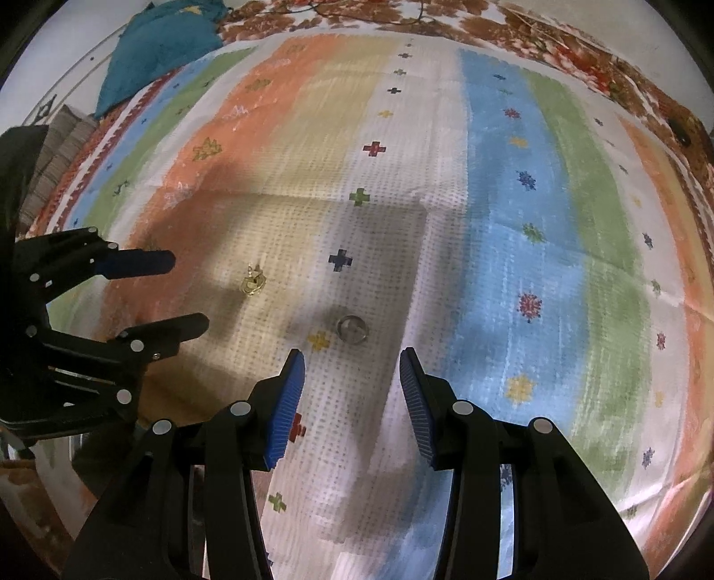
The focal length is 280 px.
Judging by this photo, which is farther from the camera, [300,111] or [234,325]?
[300,111]

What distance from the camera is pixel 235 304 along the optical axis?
0.609 ft

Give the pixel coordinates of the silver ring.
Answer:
(353, 330)

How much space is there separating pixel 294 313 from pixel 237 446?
12.2 centimetres

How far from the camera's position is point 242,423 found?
7.0cm

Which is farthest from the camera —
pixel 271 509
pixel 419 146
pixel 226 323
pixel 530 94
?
pixel 530 94

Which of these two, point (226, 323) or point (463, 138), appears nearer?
point (226, 323)

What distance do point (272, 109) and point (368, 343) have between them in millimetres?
285

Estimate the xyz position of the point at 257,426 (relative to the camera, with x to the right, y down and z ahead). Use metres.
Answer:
(-0.030, 0.041, 0.072)

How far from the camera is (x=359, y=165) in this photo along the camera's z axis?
0.216m

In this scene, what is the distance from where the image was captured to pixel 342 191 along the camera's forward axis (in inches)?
8.19

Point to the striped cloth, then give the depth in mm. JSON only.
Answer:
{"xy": [513, 188], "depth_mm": 196}

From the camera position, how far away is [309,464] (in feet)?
0.469

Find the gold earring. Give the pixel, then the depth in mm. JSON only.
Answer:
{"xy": [253, 283], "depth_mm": 190}

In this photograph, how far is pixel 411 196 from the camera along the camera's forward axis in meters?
0.199

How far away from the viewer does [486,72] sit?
10.73 inches

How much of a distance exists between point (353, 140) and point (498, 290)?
181 millimetres

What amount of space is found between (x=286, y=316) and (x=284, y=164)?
0.142 metres

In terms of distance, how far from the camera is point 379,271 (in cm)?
18.1

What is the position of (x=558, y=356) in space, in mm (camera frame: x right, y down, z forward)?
(143, 46, 152)
